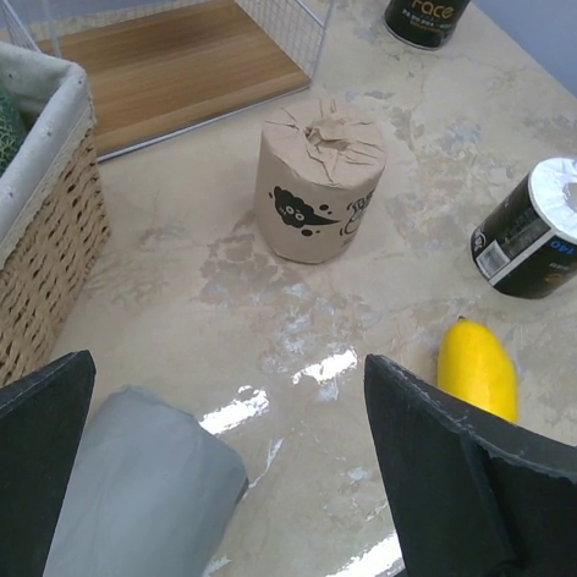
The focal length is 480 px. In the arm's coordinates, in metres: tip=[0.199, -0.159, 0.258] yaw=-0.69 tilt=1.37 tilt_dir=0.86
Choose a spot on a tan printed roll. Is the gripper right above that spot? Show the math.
Tan printed roll: pixel (323, 155)
Going straight down, the gripper lands at: (207, 458)
Error right in the picture ≈ 0.082 m
Error up in the picture ≈ 0.230 m
Picture right, in the arm's axes = (cos(yaw), sin(yaw)) = (cos(-0.69), sin(-0.69)) = (0.771, -0.637)
Picture up, in the arm's axes = (-sin(yaw), cos(yaw)) = (0.637, 0.771)
Move = error right × picture right + error up × picture up = 0.082 × (0.771, -0.637) + 0.230 × (0.637, 0.771) = (0.210, 0.125) m
Goal = tip + move = (0.199, -0.159) + (0.210, 0.125) = (0.409, -0.034) m
Distance to move = √(0.210² + 0.125²) = 0.244 m
Lined up (within 0.02 m)? 0.244 ≥ 0.02, so no
